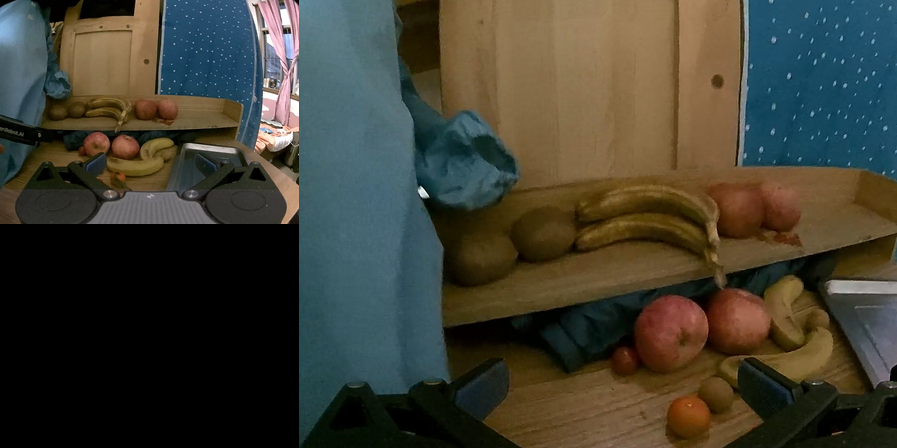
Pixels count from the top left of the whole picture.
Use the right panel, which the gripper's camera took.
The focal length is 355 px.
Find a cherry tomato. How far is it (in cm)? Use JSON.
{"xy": [624, 360], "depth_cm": 29.8}
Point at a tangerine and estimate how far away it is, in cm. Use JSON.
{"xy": [688, 416], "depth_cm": 23.6}
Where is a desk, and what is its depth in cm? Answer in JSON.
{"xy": [582, 408], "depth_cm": 27.0}
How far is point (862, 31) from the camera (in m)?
0.37
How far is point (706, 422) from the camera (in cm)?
23.7
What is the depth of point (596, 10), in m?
0.30
